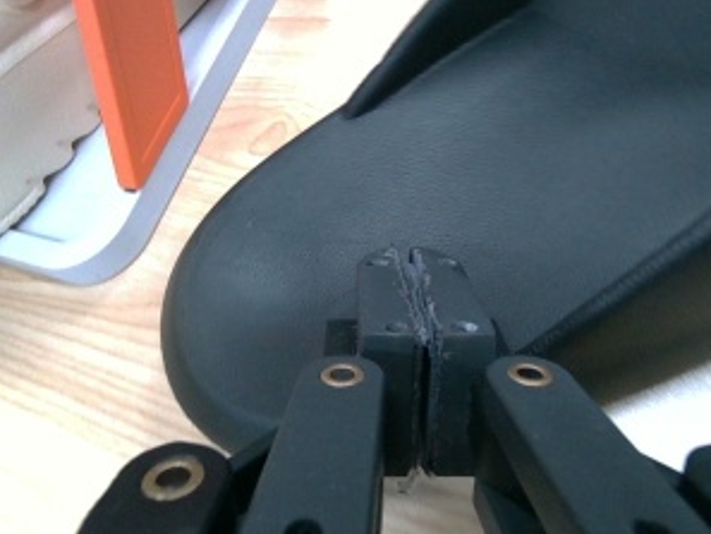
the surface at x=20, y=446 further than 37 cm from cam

No.

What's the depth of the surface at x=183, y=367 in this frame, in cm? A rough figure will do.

It's about 13 cm away.

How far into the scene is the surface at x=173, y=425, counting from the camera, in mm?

Around 140 mm.

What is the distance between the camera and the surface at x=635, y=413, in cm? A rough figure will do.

11 cm.

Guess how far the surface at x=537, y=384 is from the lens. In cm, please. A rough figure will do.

Around 7 cm.

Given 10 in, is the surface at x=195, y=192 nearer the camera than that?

Yes.

